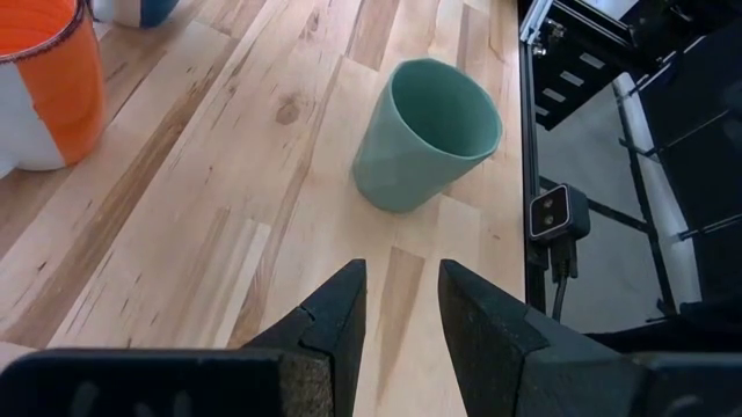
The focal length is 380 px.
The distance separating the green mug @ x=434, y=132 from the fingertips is 234 millimeters.
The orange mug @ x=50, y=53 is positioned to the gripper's left.
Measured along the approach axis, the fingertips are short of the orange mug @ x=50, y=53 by 89 millimeters.
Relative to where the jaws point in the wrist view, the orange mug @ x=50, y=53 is 65 millimeters up.
